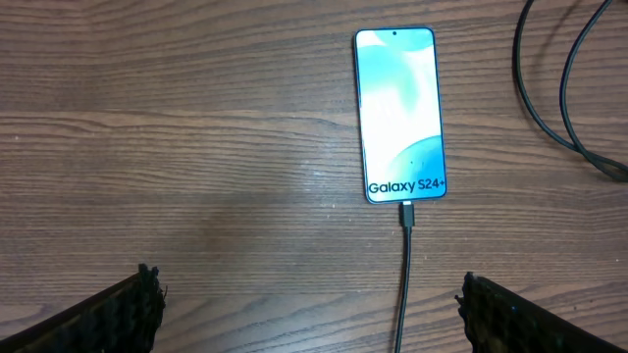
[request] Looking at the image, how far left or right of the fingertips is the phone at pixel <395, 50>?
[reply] right 74 mm
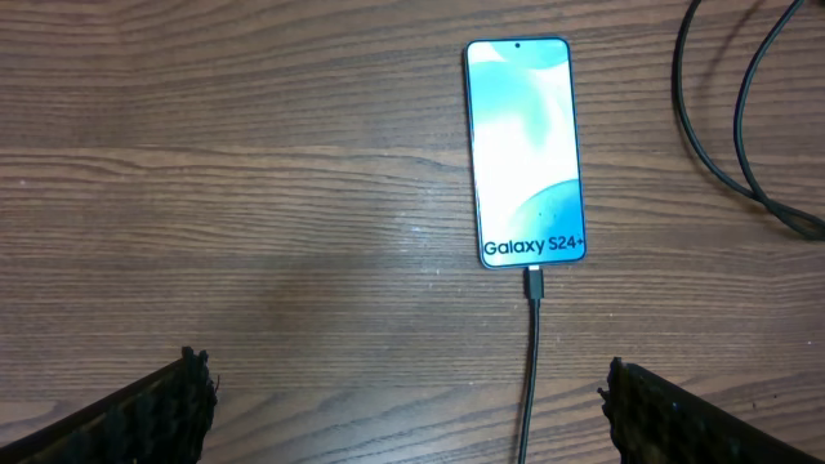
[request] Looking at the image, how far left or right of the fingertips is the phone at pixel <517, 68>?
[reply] right 73 mm
